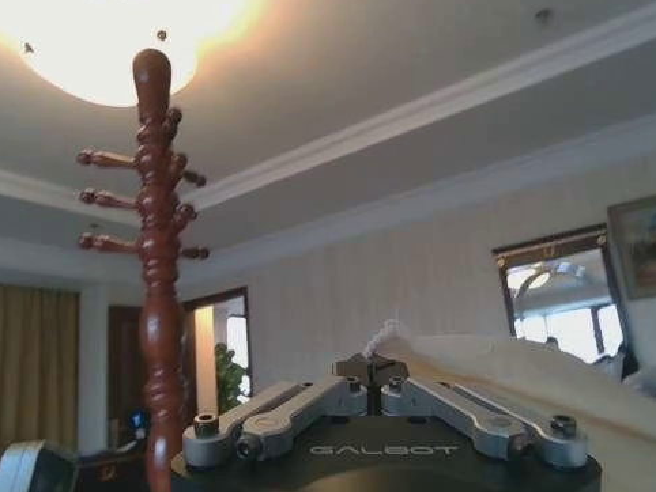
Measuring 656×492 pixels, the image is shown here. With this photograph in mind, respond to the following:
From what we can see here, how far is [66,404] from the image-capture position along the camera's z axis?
16.286 feet

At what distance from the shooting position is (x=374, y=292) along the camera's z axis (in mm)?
4235

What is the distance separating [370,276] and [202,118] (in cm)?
188.1

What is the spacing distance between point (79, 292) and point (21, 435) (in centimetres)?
136.9

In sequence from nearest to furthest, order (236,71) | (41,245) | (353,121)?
(236,71) < (353,121) < (41,245)

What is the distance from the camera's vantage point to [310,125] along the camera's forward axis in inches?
128.22

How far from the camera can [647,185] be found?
325.4 cm

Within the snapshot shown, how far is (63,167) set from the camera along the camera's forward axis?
348.4 cm

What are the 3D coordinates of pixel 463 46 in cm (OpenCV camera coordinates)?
(67.5, -99.3, 263.1)

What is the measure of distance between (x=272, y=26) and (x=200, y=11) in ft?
1.04

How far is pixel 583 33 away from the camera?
260.6cm

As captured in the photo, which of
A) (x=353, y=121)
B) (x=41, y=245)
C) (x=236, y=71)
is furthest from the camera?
(x=41, y=245)

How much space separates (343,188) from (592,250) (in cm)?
174.0

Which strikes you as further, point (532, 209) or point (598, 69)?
point (532, 209)

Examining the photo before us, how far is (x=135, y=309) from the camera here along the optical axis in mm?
5020

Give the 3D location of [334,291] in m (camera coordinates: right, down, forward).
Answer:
(0.055, 0.380, 4.457)

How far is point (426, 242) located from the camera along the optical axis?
4.04 m

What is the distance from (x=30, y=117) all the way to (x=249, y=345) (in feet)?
8.78

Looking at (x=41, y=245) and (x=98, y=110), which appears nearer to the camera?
(x=98, y=110)

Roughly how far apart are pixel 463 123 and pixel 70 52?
6.981 ft

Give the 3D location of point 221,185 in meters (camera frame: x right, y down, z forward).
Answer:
(-0.781, -0.446, 3.942)

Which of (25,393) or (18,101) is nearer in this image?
(18,101)

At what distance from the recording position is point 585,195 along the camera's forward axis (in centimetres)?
345.0
